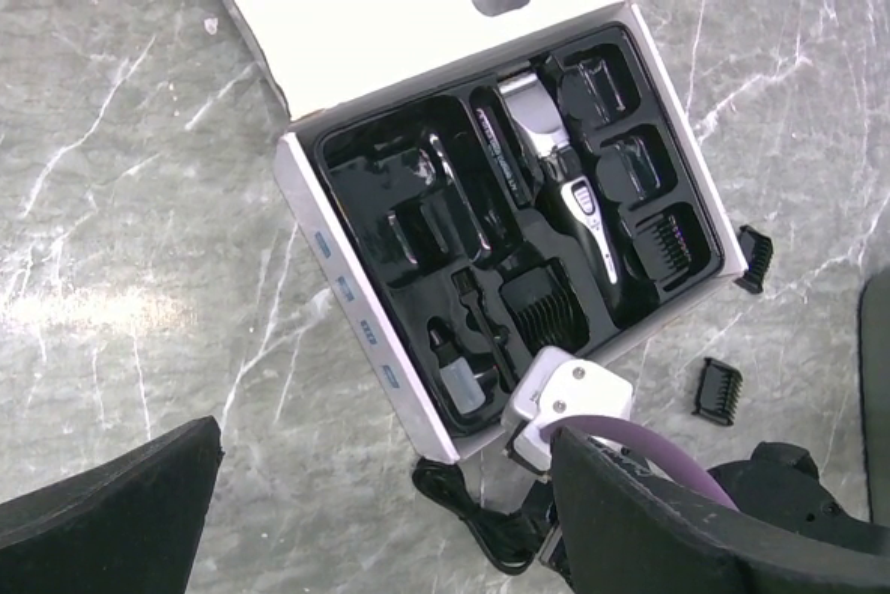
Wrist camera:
(1) Which one's nearer to the gripper jaws — the box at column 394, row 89 or the small black attachment at column 720, row 384? Reply in plain English.
Solution: Should be the box.
(2) Which way is the white lid from the gripper, left or right? Reply in plain English.
Solution: For the white lid, it's left.
